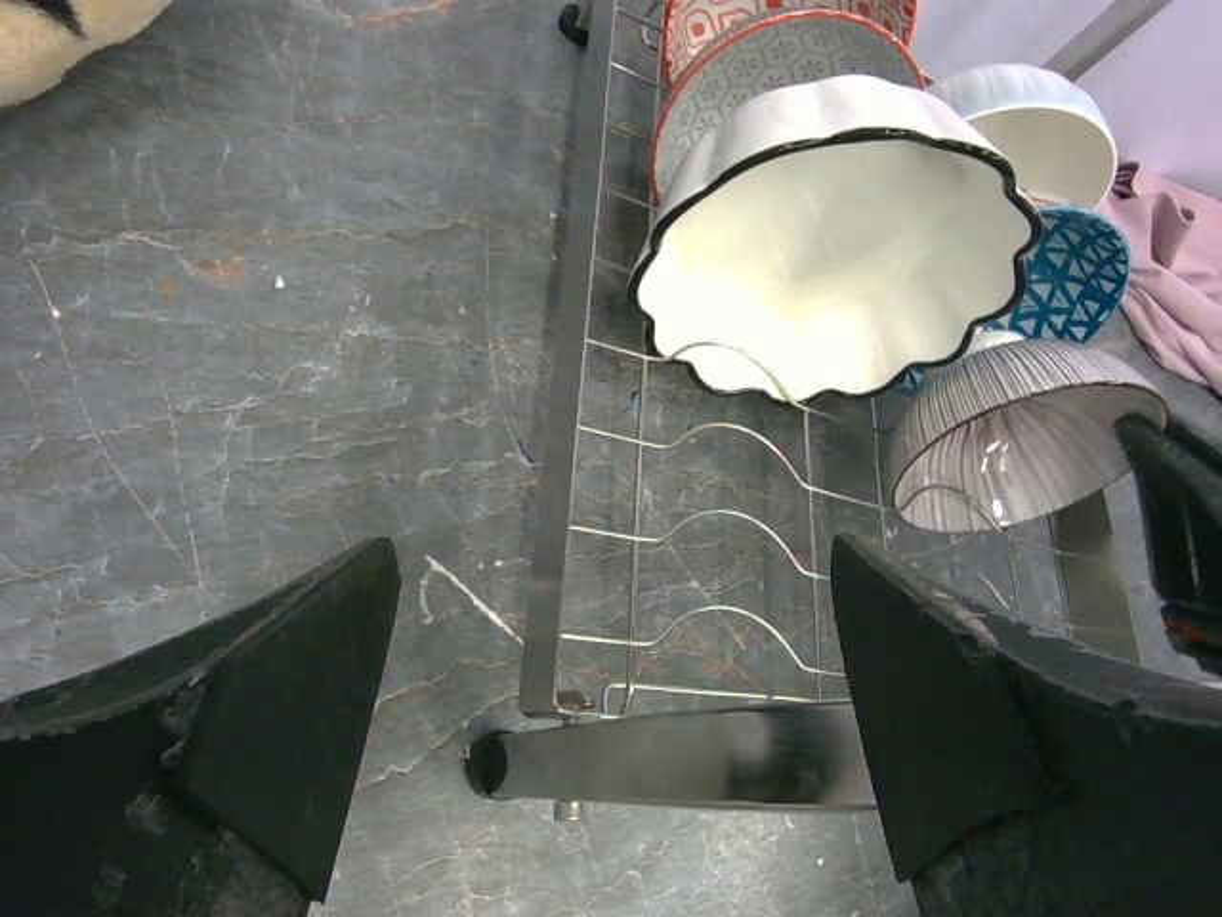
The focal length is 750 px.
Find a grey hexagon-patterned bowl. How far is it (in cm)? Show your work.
Position in the image: (774, 48)
Endpoints: (657, 128), (886, 31)
Span in pixels = √((886 - 657)² + (128 - 31)²) = 249 px
Real span ≈ 9.5 cm
Distance from the camera = focal length × real span / span in pixels = 750 × 9.5 / 249 = 28.6 cm
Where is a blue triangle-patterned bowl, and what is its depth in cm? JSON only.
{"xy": [1079, 258], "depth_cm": 33.6}
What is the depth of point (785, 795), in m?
0.144
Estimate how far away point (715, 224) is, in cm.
28.2
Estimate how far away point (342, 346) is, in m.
0.292
